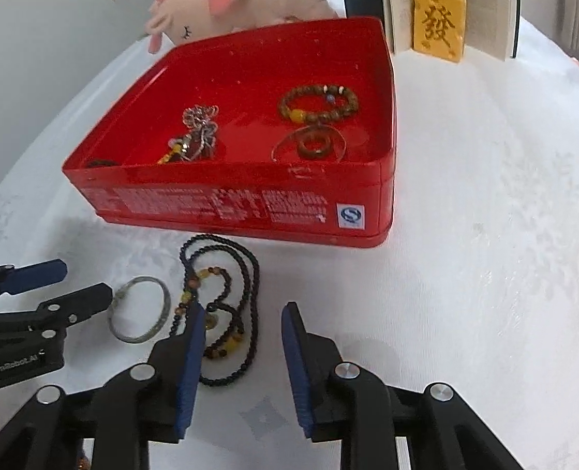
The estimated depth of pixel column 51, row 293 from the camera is 8.5 in.
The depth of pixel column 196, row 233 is 8.8 in.
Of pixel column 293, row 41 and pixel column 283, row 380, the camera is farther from pixel column 293, row 41.
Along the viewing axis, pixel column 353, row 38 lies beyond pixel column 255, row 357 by 4.6 in.
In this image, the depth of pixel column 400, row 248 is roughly 7.3 in.
